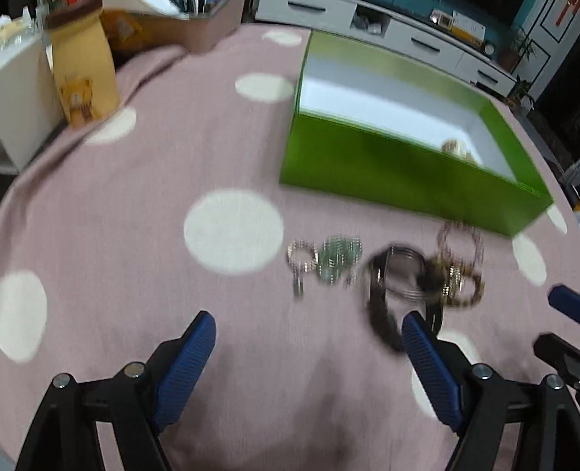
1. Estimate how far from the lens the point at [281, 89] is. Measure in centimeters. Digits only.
31.1
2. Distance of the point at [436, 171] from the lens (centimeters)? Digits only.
19.2
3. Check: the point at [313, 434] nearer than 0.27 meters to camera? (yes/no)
yes
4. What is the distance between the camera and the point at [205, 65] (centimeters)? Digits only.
32.1
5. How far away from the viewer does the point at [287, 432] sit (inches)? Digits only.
5.3
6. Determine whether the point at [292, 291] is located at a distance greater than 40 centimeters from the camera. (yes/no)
no
